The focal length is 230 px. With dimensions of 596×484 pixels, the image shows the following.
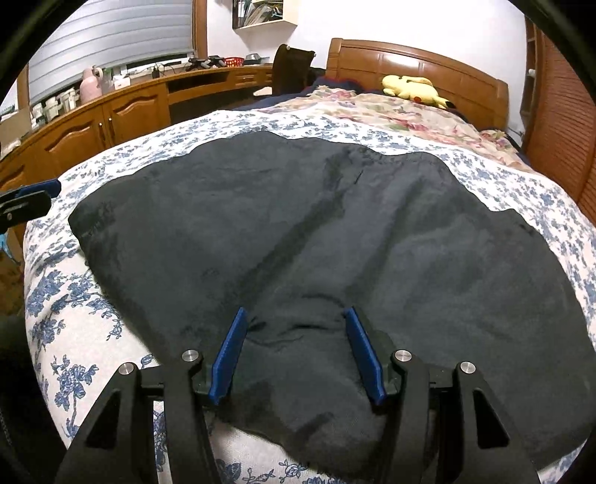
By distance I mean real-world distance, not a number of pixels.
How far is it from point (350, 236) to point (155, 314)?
0.467 feet

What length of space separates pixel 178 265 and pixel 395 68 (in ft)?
6.046

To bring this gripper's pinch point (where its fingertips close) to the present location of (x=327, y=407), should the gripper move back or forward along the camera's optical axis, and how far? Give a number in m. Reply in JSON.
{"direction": "back", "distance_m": 0.046}

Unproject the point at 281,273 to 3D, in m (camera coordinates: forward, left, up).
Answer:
(0.146, 0.010, -0.013)

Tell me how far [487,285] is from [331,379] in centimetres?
14.9

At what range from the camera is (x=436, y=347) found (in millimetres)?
110

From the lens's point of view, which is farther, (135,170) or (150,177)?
(135,170)

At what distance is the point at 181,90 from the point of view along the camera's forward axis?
0.937 m

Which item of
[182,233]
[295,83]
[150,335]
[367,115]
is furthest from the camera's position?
[295,83]

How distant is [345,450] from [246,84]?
5.975 feet

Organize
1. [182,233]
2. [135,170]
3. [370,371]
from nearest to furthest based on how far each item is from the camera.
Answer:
[370,371] < [182,233] < [135,170]

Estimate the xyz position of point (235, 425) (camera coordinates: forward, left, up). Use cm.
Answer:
(8.8, 3.0, -8.3)

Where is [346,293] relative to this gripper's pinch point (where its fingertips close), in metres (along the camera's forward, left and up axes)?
(0.008, -0.028, 0.012)

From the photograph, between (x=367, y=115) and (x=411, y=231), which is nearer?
(x=411, y=231)

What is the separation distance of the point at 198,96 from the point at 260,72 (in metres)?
0.614

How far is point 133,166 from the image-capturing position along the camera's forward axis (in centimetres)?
35.8

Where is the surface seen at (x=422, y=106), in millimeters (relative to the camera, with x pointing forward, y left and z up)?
(1056, -749, 872)

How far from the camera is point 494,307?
0.126 metres

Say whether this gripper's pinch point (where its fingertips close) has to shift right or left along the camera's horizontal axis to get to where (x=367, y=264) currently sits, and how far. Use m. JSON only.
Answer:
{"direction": "right", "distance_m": 0.046}

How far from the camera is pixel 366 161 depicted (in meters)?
0.266

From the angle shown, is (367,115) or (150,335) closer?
(150,335)

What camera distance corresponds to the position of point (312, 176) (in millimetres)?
225

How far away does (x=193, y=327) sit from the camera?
0.374ft

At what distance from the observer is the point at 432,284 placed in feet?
0.471

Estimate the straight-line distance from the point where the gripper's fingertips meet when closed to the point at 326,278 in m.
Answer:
0.030

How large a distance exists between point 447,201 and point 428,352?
16.5cm

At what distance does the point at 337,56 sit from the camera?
4.293 feet
